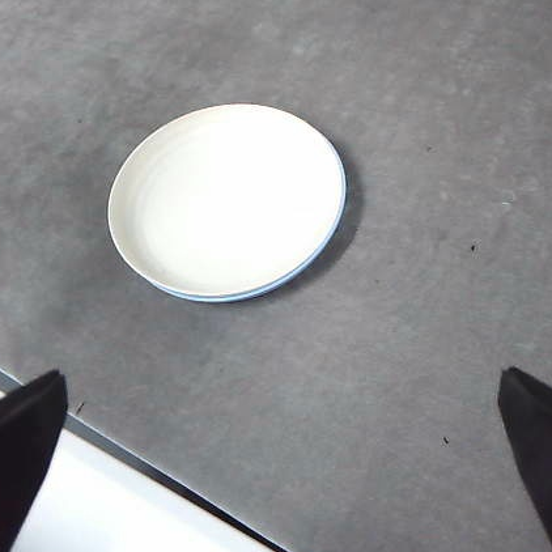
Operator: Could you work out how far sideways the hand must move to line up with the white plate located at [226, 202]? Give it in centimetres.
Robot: That's 5.0 centimetres to the left.
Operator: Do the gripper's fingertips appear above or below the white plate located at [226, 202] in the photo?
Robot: In the photo, the gripper's fingertips are below the white plate located at [226, 202].
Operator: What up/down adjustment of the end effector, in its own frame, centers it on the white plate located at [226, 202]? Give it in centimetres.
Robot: Move 8.1 centimetres down.
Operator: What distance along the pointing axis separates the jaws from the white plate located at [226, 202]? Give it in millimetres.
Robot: It's 402 millimetres.
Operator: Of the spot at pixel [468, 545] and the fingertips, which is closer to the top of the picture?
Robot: The fingertips are nearer the top of the picture than the spot at pixel [468, 545].
